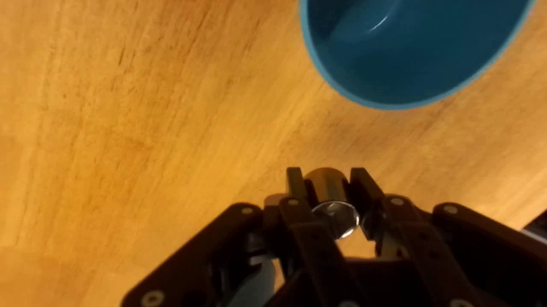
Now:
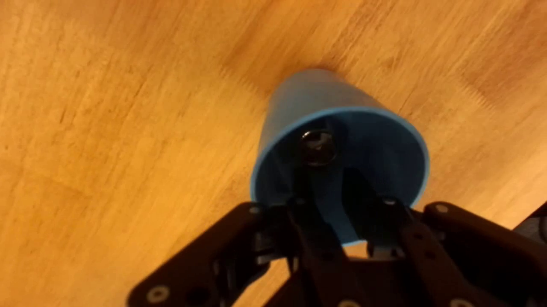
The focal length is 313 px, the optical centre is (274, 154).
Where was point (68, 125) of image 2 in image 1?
[127, 67]
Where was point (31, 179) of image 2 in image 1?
[91, 131]
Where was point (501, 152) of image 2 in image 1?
out of view
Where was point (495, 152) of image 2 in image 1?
out of view
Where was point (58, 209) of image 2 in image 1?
[119, 162]
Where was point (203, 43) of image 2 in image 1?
out of view
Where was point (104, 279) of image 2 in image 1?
[167, 235]
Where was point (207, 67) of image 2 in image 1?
out of view
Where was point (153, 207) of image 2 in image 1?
[216, 156]
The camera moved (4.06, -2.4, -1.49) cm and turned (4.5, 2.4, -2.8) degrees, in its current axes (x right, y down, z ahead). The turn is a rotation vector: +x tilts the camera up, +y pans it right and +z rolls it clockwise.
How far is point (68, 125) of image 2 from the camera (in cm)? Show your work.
In image 1: (127, 67)
Lens distortion: small
Corrected for the turn = (127, 67) rotated by (-4.5, -2.4, 2.8) degrees = (118, 84)
Shift in x = 118 - 68 = 50 px
Pixels from centre = 118 - 274 = -156 px
Depth = (focal length * move right - pixels from centre * move ahead) / shift = (313 * 4.06 - (-156) * (-1.49)) / 50 = (1270.78 - 232.44) / 50 = 1038.34 / 50 = 20.8 cm
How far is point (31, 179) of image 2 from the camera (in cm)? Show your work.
In image 1: (91, 131)
Lens distortion: small
Corrected for the turn = (91, 131) rotated by (-4.5, -2.4, 2.8) degrees = (74, 146)
Shift in x = 74 - 31 = 43 px
Pixels from centre = 74 - 274 = -200 px
Depth = (focal length * move right - pixels from centre * move ahead) / shift = (313 * 4.06 - (-200) * (-1.49)) / 43 = (1270.78 - 298) / 43 = 972.78 / 43 = 22.6 cm
